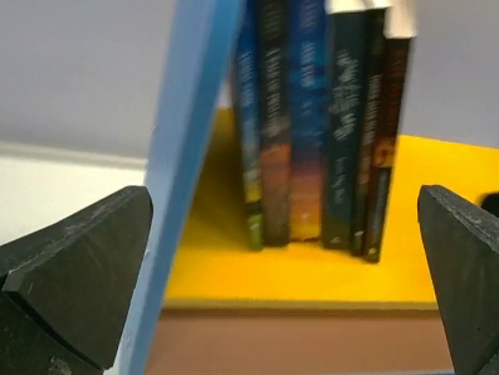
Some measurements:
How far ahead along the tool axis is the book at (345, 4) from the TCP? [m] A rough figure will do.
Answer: 0.15 m
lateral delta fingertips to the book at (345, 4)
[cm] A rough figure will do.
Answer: right by 3 cm
